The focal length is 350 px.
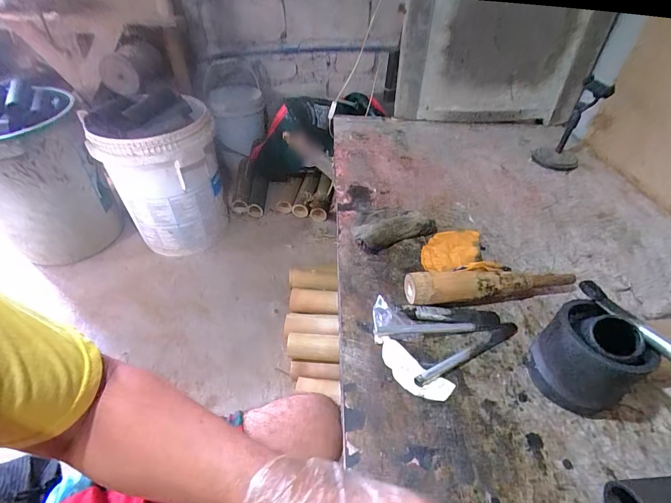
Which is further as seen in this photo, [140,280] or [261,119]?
[261,119]

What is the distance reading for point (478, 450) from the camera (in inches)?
15.74

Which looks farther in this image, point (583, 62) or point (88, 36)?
point (88, 36)

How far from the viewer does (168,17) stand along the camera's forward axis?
1.499 meters

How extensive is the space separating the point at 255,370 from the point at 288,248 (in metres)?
0.520

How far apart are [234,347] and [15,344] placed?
0.940 meters

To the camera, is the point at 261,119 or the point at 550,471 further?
the point at 261,119

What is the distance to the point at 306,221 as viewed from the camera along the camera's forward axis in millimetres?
1576

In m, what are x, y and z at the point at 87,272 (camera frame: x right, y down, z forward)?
(-0.891, 0.075, 1.271)

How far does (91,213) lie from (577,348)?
1499 mm

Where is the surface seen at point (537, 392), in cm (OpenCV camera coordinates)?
(26.1, 18.1, 45.6)

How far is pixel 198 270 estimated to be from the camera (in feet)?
4.441

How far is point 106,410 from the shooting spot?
0.290m

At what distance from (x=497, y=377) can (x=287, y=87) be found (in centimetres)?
182.5

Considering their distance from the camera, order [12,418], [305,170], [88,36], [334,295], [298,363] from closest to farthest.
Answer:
[12,418] < [298,363] < [334,295] < [88,36] < [305,170]

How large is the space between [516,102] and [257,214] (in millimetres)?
1058

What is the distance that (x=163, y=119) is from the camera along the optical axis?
119.9 cm

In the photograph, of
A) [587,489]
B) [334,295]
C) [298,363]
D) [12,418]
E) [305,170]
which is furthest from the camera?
[305,170]

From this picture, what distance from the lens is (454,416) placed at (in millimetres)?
427

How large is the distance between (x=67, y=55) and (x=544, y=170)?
5.280 feet

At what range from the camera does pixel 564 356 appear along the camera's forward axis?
414 mm

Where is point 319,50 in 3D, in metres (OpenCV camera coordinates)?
(-0.070, -0.884, 1.553)

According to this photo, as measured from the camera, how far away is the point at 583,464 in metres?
0.396
